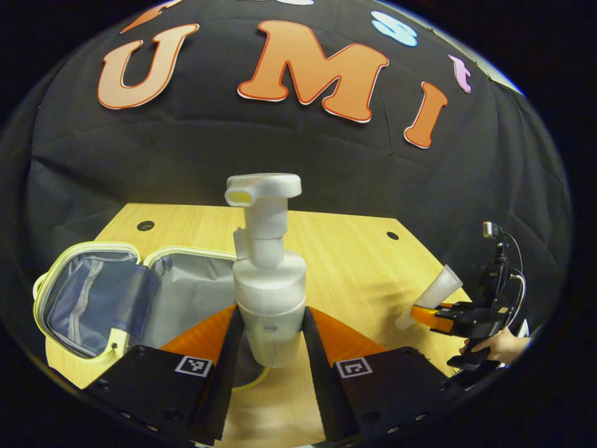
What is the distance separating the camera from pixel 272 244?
0.098 meters

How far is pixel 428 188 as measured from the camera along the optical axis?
2.265 ft

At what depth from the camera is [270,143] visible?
0.520 m

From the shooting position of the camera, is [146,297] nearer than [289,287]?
No

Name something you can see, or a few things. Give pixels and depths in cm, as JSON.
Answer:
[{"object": "desk", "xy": [355, 261], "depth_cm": 54.5}, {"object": "open suitcase", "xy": [125, 298], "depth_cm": 20.8}, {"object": "upright white pump bottle", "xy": [268, 274], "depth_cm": 10.2}]

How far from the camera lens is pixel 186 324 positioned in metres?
0.274

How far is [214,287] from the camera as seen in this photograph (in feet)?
1.207

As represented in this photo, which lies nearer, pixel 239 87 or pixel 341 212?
pixel 239 87

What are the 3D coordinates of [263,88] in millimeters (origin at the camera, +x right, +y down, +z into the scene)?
(-73, -393, 389)

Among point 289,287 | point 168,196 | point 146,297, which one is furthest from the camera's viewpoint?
point 168,196

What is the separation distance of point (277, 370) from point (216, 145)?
0.613m

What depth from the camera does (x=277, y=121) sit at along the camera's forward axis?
0.474 metres

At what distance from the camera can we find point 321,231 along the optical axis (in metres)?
0.647

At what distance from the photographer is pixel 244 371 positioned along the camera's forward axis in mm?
219

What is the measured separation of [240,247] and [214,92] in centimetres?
50.9

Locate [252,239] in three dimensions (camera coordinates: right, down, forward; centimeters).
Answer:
(-2.3, 0.9, 9.7)

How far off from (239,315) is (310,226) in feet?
1.783

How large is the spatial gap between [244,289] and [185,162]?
559 millimetres
